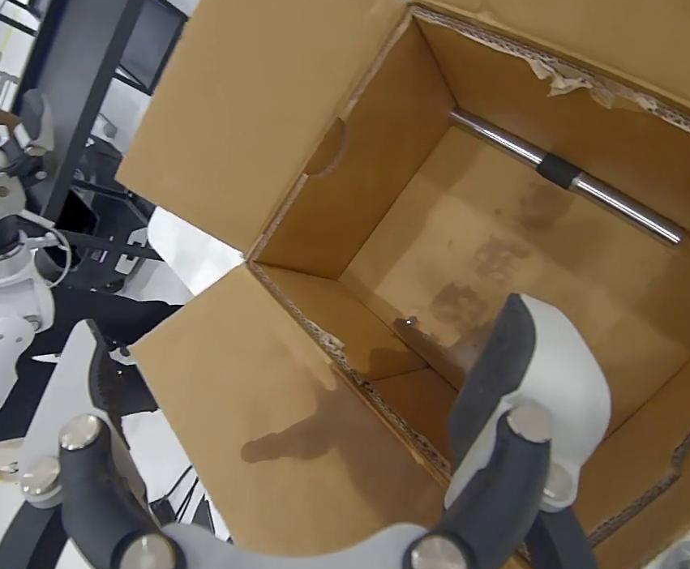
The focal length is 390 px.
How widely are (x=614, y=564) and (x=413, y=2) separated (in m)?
0.36

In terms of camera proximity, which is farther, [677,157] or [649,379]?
[649,379]

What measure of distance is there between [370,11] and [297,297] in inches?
9.01

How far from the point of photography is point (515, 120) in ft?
1.14

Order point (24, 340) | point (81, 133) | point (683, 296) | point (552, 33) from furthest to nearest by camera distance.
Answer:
point (81, 133), point (24, 340), point (683, 296), point (552, 33)

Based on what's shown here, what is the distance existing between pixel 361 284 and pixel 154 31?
1706mm

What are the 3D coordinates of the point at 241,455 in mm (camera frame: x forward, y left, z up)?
(252, 69, -116)

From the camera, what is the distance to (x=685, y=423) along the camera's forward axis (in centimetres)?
23.7

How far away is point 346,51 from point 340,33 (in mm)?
13

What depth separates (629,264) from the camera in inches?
13.23

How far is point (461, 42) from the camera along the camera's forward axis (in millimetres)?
277

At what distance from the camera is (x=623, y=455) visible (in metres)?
0.28

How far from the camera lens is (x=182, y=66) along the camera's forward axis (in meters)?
0.27

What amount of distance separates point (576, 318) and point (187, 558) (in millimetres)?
367

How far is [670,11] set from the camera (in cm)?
18.9

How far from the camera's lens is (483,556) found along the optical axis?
62 millimetres

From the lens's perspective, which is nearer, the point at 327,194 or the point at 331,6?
the point at 331,6

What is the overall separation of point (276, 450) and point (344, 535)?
6.3 cm

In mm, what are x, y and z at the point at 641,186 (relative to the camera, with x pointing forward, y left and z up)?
(302, -222, 71)

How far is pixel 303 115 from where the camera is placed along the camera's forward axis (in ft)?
1.00

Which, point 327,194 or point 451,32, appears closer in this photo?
point 451,32

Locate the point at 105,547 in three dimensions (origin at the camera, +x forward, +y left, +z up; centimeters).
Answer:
(5.7, 3.7, -4.1)

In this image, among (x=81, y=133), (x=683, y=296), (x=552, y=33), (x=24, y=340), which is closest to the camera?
(x=552, y=33)
